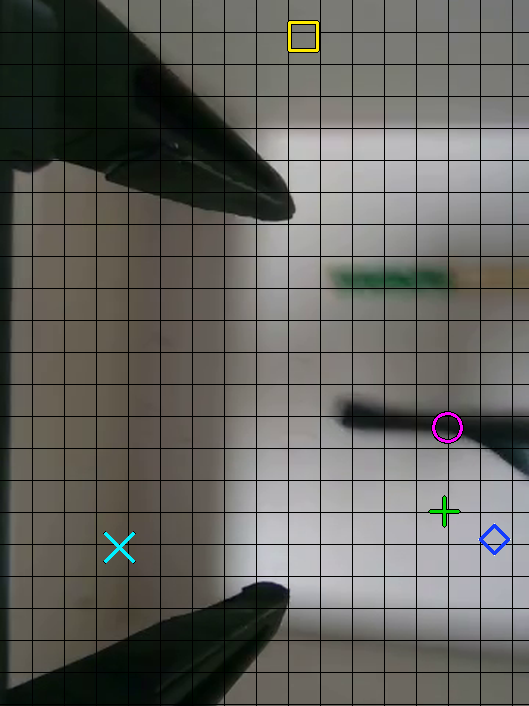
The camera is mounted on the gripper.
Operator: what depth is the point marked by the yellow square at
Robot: 23cm
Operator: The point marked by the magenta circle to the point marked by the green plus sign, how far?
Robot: 5cm
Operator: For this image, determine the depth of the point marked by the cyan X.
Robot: 29cm
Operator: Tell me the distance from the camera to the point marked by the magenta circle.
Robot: 31cm
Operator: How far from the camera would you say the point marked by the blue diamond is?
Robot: 30cm
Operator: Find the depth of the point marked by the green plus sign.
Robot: 30cm
